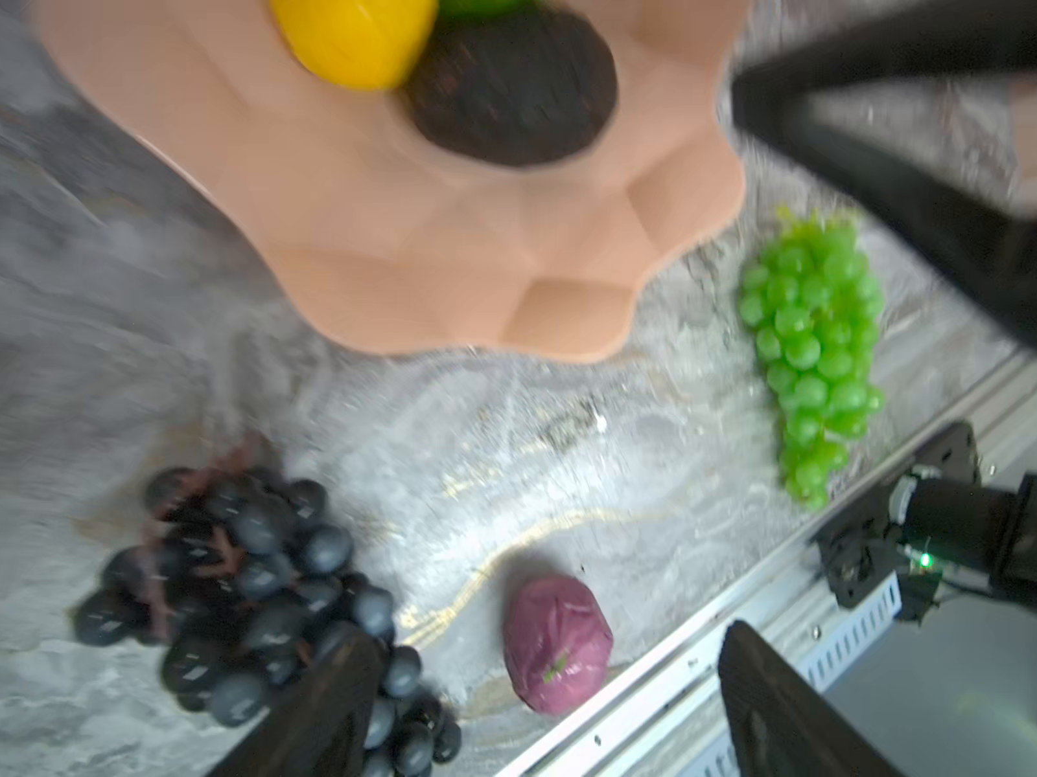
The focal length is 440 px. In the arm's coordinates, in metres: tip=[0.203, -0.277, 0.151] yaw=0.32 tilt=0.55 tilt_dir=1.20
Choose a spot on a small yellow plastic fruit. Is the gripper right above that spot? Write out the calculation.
Small yellow plastic fruit: at (358, 41)
Going straight down, the gripper lands at: (440, 492)
Gap right in the image ≈ -0.035 m
Gap up in the image ≈ 0.168 m
Image right, in the arm's axes = (cos(yaw), sin(yaw)) = (cos(0.32), sin(0.32)) = (0.949, 0.315)
Image up, in the arm's axes = (-sin(yaw), cos(yaw)) = (-0.315, 0.949)
Move = gap right * image right + gap up * image up = -0.035 * (0.949, 0.315) + 0.168 * (-0.315, 0.949) = (-0.086, 0.148) m
Goal = tip + move = (0.203, -0.277) + (-0.086, 0.148) = (0.117, -0.129) m
Length of the move = sqrt((-0.086)^2 + 0.148^2) = 0.171 m
Lined up (within 0.02 m)? 0.171 >= 0.02, so no
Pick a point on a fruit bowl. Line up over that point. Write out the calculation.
Fruit bowl: at (419, 247)
Going straight down, the gripper lands at: (440, 492)
Gap right in the image ≈ -0.013 m
Gap up in the image ≈ 0.108 m
Image right, in the arm's axes = (cos(yaw), sin(yaw)) = (cos(0.32), sin(0.32)) = (0.949, 0.315)
Image up, in the arm's axes = (-sin(yaw), cos(yaw)) = (-0.315, 0.949)
Move = gap right * image right + gap up * image up = -0.013 * (0.949, 0.315) + 0.108 * (-0.315, 0.949) = (-0.046, 0.098) m
Goal = tip + move = (0.203, -0.277) + (-0.046, 0.098) = (0.157, -0.179) m
Length of the move = sqrt((-0.046)^2 + 0.098^2) = 0.108 m
Already lined up (within 0.02 m)? 0.108 >= 0.02, so no
